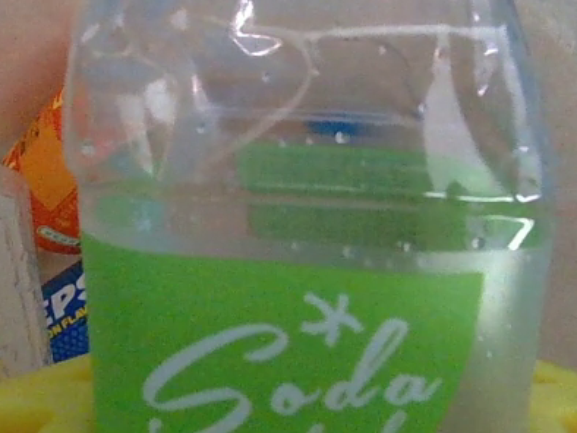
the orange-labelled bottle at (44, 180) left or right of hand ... Left
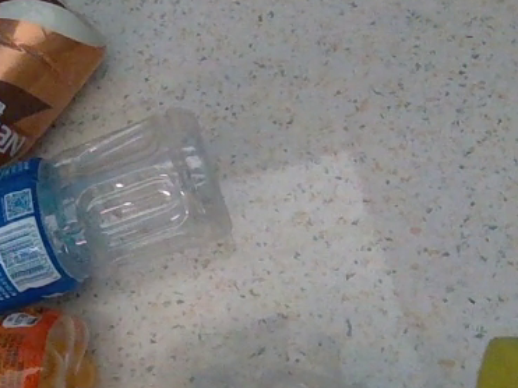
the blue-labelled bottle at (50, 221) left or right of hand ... Left
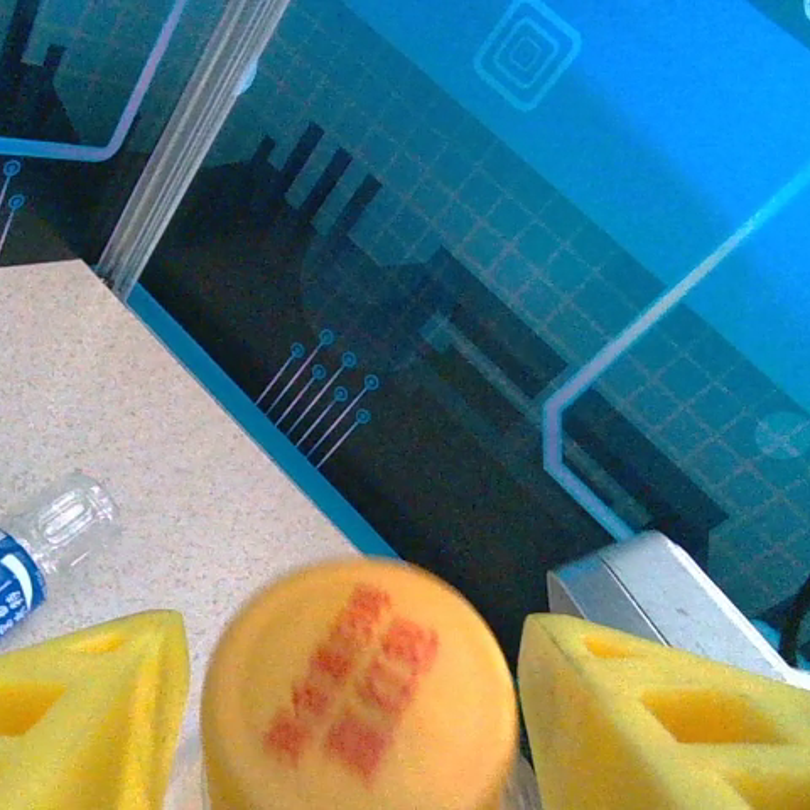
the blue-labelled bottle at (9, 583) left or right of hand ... Left
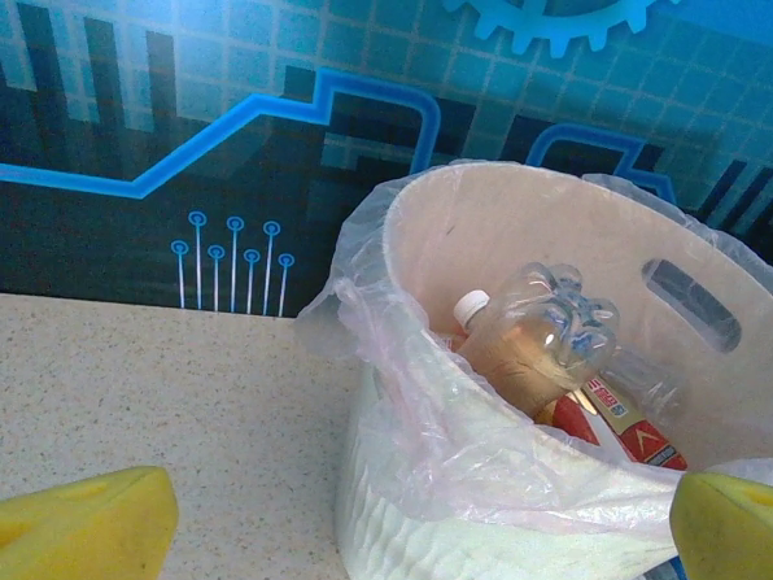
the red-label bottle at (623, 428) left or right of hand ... Right
